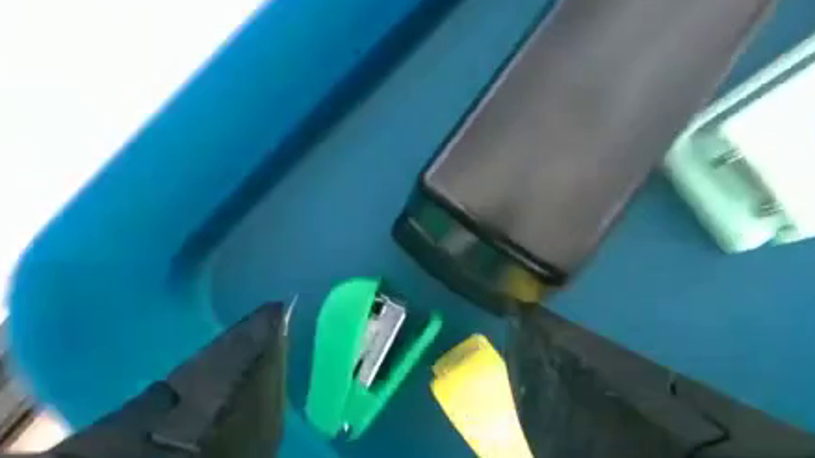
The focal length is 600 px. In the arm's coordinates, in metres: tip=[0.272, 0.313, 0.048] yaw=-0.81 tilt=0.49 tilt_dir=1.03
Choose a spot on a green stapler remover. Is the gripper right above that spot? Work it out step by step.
Green stapler remover: at (359, 362)
Spot straight below the gripper: (397, 314)
Offset right in the picture ≈ -0.009 m
Offset up in the picture ≈ -0.011 m
Picture right, in the arm's axes = (cos(yaw), sin(yaw)) = (cos(-0.81), sin(-0.81)) = (0.689, -0.724)
Picture up, in the arm's axes = (-sin(yaw), cos(yaw)) = (0.724, 0.689)
Move = offset right * picture right + offset up * picture up = -0.009 * (0.689, -0.724) + (-0.011) * (0.724, 0.689) = (-0.014, -0.001) m
New position = tip + move = (0.272, 0.313) + (-0.014, -0.001) = (0.258, 0.312) m
Length of the move = sqrt((-0.014)^2 + (-0.001)^2) = 0.014 m
Lined up (within 0.02 m)? 0.014 < 0.02, so yes
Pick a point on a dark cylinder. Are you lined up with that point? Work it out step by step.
Dark cylinder: at (609, 97)
Spot straight below the gripper: (397, 314)
Offset right in the picture ≈ 0.034 m
Offset up in the picture ≈ 0.034 m
Picture right, in the arm's axes = (cos(yaw), sin(yaw)) = (cos(-0.81), sin(-0.81)) = (0.689, -0.724)
Picture up, in the arm's axes = (-sin(yaw), cos(yaw)) = (0.724, 0.689)
Move = offset right * picture right + offset up * picture up = 0.034 * (0.689, -0.724) + 0.034 * (0.724, 0.689) = (0.048, -0.001) m
New position = tip + move = (0.272, 0.313) + (0.048, -0.001) = (0.320, 0.312) m
Length of the move = sqrt(0.048^2 + (-0.001)^2) = 0.048 m
Lined up (within 0.02 m)? 0.048 >= 0.02, so no
